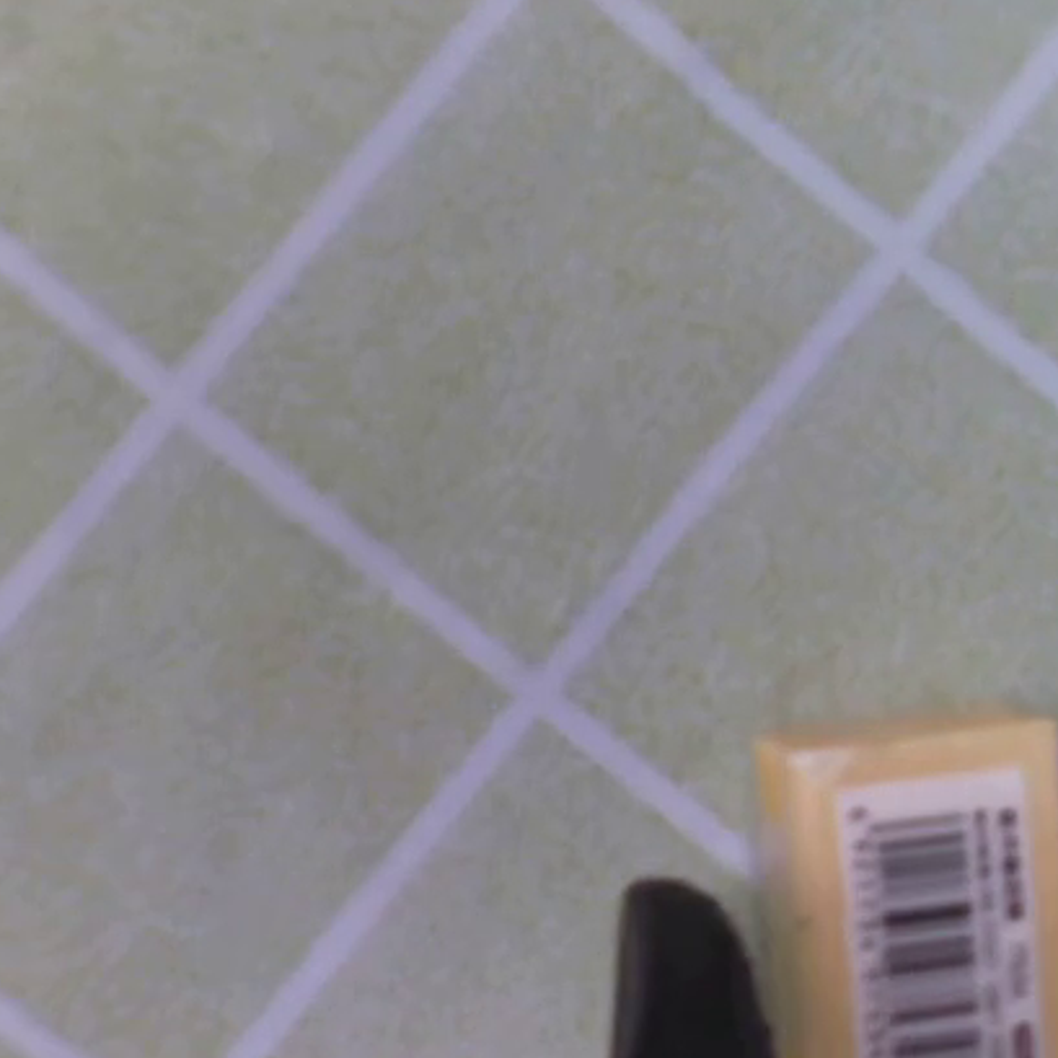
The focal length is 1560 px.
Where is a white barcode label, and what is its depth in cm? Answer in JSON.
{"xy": [937, 854], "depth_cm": 12.8}
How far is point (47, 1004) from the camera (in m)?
0.135
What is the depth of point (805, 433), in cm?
13.9
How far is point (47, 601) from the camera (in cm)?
13.4
